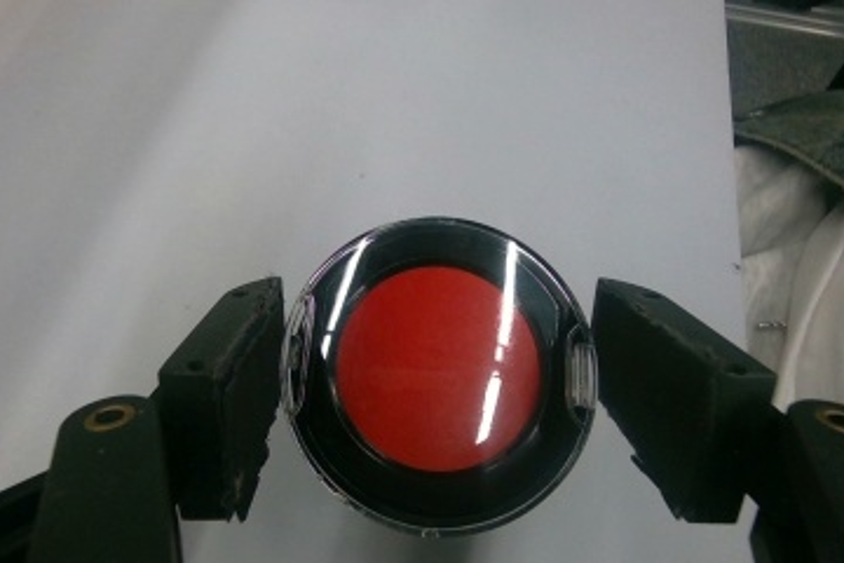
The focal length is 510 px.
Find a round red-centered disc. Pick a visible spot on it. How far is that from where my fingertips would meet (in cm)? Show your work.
Where the fingertips would meet: at (437, 315), depth ≈ 11.4 cm
Round red-centered disc: at (437, 362), depth ≈ 8.2 cm
Forward = object depth - fingertip depth = 8.2 - 11.4 = -3.2 cm
Right of the fingertips ≈ -0.3 cm
Down from the fingertips ≈ 0.5 cm
Total distance = √(forward² + right² + down²) = √((-3.2)² + (-0.3)² + 0.5²) = 3.3 cm
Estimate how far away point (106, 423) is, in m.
0.067
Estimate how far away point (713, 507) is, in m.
0.071
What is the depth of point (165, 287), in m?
0.165
